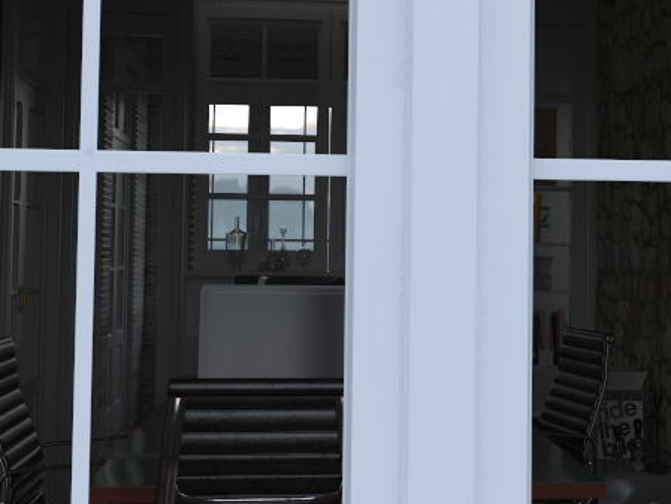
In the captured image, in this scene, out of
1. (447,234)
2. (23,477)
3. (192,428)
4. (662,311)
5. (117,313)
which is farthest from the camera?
(117,313)

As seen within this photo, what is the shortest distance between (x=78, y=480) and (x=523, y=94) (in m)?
0.61

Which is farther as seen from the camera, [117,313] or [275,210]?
[117,313]

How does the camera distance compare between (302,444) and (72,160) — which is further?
(302,444)

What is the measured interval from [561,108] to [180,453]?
550cm

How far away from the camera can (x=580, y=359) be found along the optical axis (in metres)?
5.03

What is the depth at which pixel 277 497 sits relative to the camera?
3.14 metres

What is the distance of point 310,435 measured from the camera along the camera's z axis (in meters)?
3.10

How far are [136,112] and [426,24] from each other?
8836 millimetres

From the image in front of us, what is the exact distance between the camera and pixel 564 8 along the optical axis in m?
7.01

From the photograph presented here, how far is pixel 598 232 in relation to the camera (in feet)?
22.9

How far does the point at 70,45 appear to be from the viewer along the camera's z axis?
6.94 meters

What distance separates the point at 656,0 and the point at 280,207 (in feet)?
8.14

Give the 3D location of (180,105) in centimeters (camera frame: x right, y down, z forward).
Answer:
(-80, -77, 695)

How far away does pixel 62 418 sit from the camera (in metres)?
6.94

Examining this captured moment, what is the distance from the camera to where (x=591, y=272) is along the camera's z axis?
23.0ft

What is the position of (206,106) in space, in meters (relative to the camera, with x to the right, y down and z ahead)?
(-0.70, -0.80, 7.33)

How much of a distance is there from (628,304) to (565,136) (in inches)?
74.9

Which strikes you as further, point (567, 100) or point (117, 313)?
point (117, 313)

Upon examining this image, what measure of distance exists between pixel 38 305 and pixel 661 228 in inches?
121

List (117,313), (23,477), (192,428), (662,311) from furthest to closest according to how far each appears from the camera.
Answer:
(117,313)
(662,311)
(23,477)
(192,428)

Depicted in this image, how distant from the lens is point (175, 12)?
6.96 metres

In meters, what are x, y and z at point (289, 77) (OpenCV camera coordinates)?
(-0.25, -0.97, 7.35)
